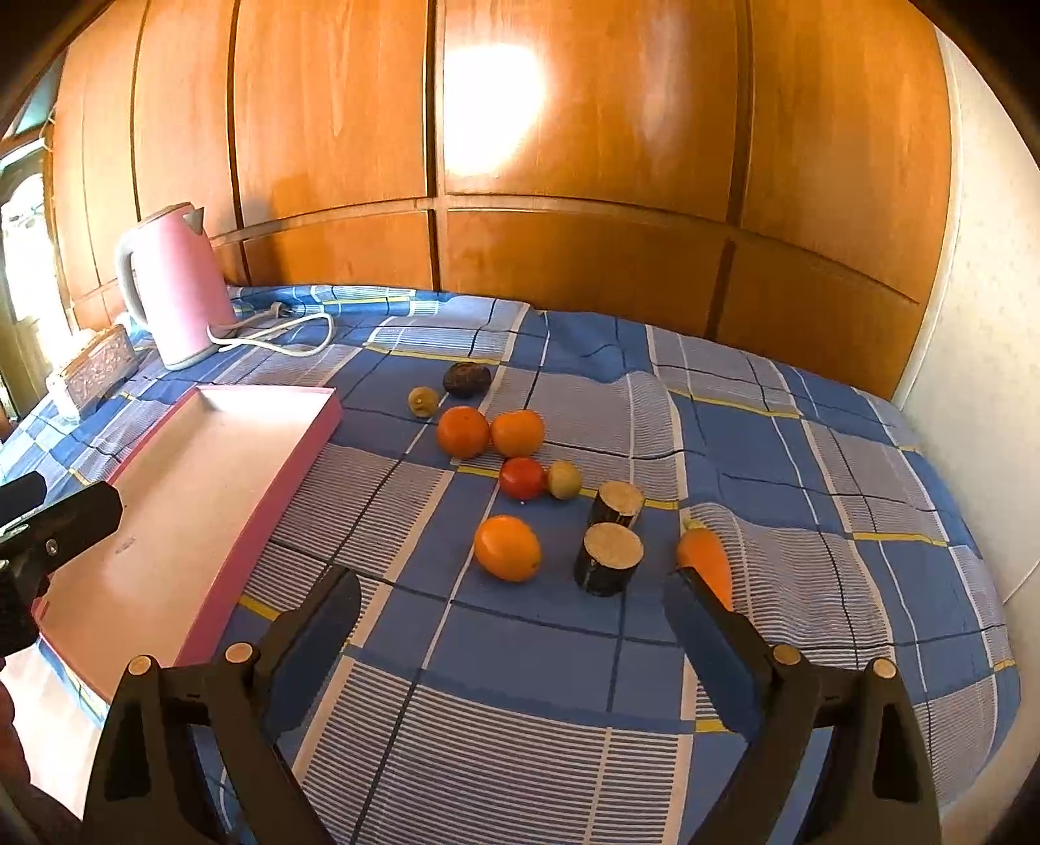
The carrot lands on which side, right or left, if the image is flipped side-to-side?
left
Which image direction, right or left, takes a centred tool toward the carrot?
right
A time-of-flight sensor at the camera times light round trips. Which gives the longer round trip: the dark avocado or the carrot?
the dark avocado
